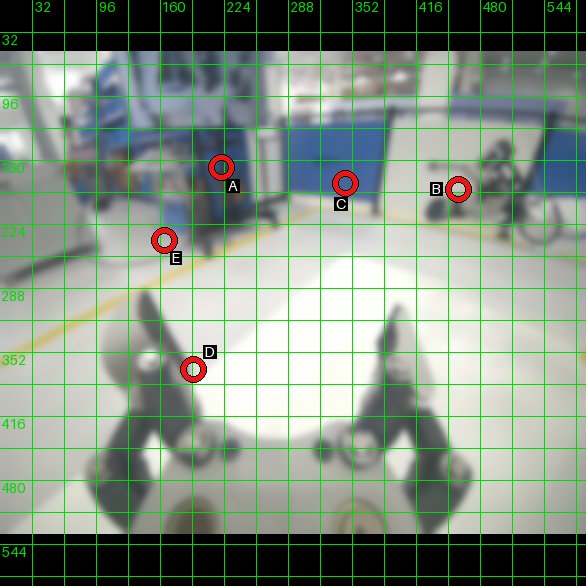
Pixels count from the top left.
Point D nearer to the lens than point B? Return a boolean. True
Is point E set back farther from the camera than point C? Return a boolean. False
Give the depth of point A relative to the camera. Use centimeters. 226 cm
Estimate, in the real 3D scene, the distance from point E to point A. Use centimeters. 106 cm
